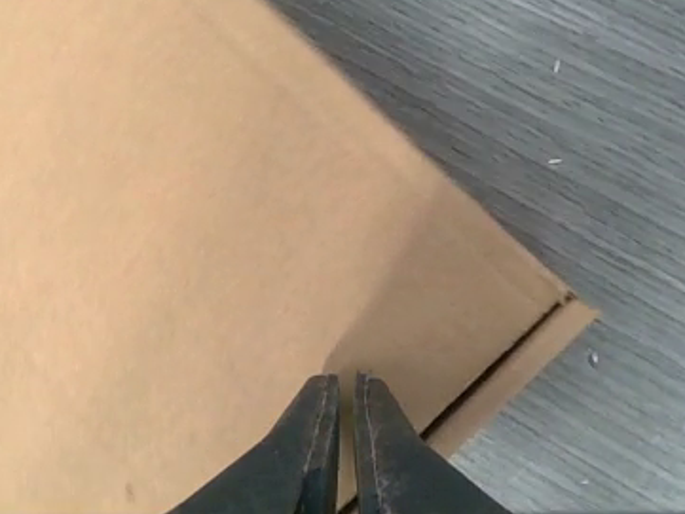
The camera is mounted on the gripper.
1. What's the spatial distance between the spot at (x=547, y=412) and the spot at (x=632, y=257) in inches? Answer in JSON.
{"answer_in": 1.9}
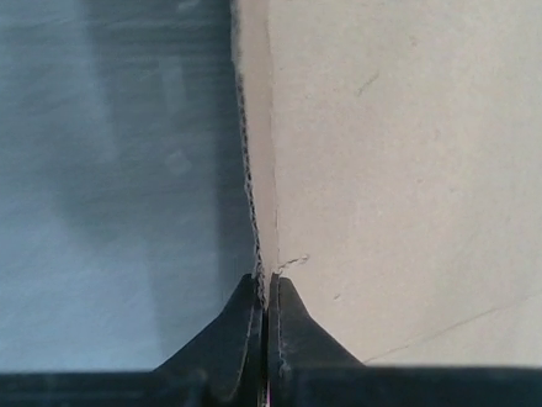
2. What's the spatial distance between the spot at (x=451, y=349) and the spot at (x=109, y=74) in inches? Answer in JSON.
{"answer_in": 8.7}
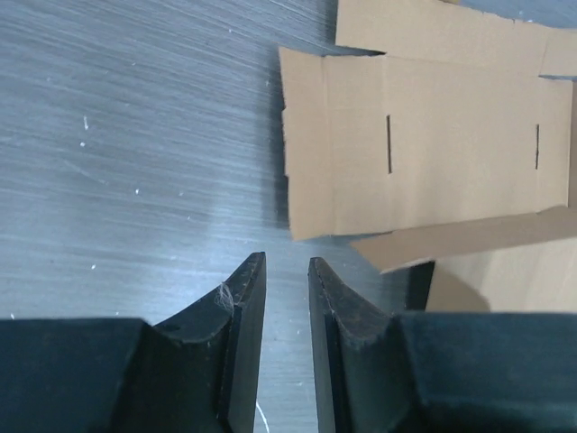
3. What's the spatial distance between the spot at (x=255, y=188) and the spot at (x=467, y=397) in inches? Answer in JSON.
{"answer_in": 12.4}
